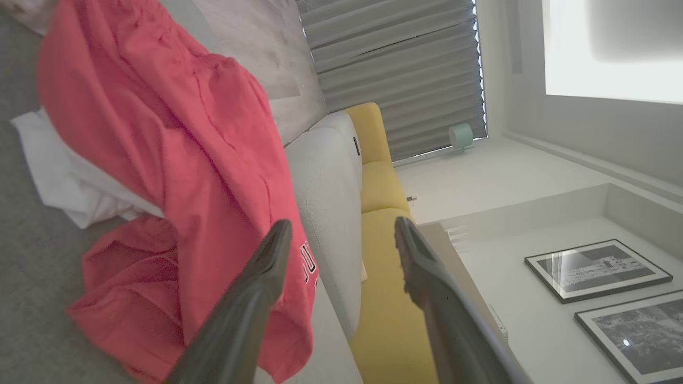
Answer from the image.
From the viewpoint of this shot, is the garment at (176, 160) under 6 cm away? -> no
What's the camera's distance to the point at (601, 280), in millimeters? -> about 1437 mm
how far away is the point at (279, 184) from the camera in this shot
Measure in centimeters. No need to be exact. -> about 17 cm
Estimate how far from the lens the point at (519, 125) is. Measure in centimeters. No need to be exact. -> about 327 cm
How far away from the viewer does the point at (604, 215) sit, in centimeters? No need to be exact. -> about 194 cm
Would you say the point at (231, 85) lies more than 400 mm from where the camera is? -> no
